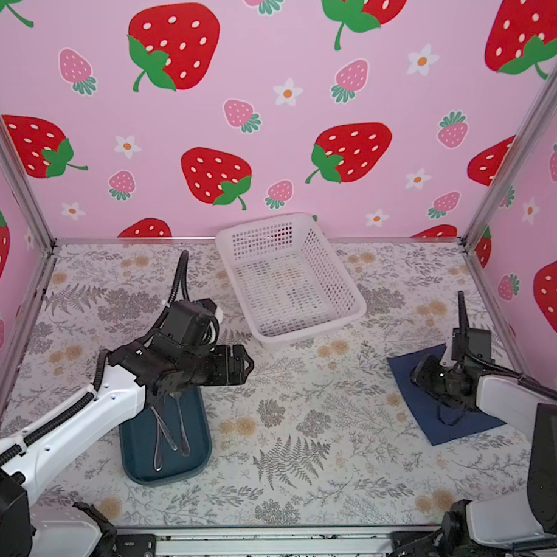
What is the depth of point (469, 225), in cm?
124.7
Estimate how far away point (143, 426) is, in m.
0.897
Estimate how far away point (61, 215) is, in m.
1.210
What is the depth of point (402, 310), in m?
1.097
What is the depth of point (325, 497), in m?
0.823
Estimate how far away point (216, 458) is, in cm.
86.6
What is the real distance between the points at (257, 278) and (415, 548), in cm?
66.1
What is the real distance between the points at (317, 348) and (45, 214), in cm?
80.5
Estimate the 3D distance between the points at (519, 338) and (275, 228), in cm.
65.8
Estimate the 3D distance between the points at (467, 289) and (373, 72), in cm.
59.2
